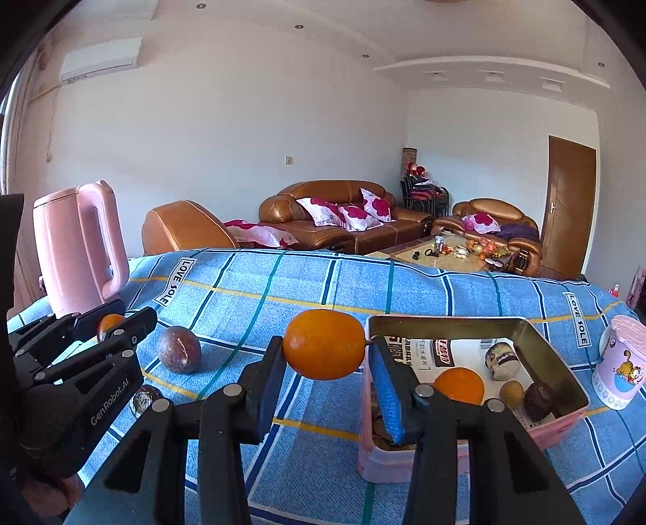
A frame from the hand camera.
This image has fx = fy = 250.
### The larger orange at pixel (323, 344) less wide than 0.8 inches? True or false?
false

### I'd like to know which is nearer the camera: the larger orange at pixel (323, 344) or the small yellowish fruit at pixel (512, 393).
larger orange

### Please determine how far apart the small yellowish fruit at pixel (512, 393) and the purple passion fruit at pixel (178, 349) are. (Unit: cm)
30.6

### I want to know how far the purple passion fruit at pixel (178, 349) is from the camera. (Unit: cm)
19.1

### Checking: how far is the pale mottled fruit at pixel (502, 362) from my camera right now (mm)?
185

